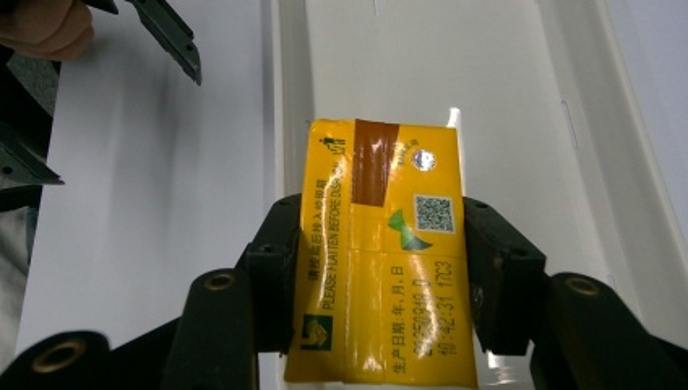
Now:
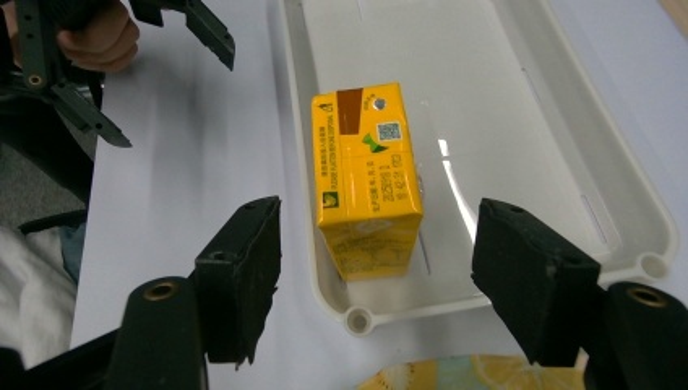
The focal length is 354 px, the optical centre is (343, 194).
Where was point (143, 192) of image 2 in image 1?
[100, 214]
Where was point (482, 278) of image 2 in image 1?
on the gripper
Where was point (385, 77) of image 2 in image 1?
[394, 94]
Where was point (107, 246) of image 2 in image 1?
[56, 277]
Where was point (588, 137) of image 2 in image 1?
[629, 209]
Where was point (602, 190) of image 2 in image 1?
[635, 276]
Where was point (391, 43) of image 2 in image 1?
[407, 48]
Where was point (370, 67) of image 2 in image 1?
[378, 79]
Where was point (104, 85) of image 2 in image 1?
[61, 70]
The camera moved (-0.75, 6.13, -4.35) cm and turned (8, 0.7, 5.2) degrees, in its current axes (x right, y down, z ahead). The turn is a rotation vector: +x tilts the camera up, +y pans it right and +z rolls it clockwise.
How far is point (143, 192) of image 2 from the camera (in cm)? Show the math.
In image 1: (100, 214)
Lens distortion: small
With the camera's turn undone = (100, 214) rotated by (-8, -0.7, -5.2) degrees = (93, 288)
Parallax in y = 288 - 192 = 96 px
Pixels from centre = 288 - 194 = 94 px
Depth = (focal length × move down - pixels from centre × move ahead) / parallax = (354 × 6.13 - 94 × (-4.35)) / 96 = (2170.02 - (-408.9)) / 96 = 2578.92 / 96 = 26.9 cm
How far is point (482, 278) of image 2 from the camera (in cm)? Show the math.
In image 1: it moves with the camera, so can't triangulate
Estimated depth ≈ 9.5 cm
